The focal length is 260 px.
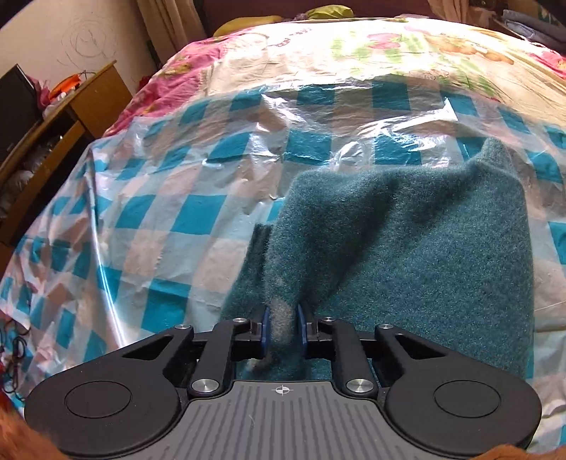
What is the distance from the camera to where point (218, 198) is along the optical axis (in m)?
0.29

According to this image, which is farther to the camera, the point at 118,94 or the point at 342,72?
the point at 118,94

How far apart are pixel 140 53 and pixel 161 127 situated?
1908 millimetres

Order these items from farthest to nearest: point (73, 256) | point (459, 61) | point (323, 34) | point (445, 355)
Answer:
point (323, 34) > point (459, 61) > point (73, 256) > point (445, 355)

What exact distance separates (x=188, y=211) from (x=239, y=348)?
237mm

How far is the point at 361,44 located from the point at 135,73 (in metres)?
1.90

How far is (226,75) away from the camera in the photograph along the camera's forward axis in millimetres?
516

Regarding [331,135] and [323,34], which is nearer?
[331,135]

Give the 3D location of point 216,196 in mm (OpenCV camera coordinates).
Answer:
(-78, -55, 295)

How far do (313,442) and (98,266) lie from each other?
1.078ft

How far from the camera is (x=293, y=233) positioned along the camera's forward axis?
14.6 centimetres

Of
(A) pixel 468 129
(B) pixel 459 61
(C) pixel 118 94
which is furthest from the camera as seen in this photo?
(C) pixel 118 94

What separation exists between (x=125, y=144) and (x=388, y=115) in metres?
0.49

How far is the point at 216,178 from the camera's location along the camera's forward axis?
31.3 cm

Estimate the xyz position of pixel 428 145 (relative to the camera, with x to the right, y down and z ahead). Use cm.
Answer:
(17.3, -11.8, 26.7)

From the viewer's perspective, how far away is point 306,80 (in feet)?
1.20

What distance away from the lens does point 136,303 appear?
0.808 ft

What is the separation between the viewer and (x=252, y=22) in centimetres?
125.0

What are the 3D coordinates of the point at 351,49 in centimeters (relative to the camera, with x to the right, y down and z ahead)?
(15.8, -45.8, 48.1)

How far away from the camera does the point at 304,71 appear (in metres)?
0.44

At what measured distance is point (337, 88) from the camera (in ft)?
1.11

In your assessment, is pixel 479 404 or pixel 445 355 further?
pixel 445 355

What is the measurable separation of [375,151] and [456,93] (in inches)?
7.94
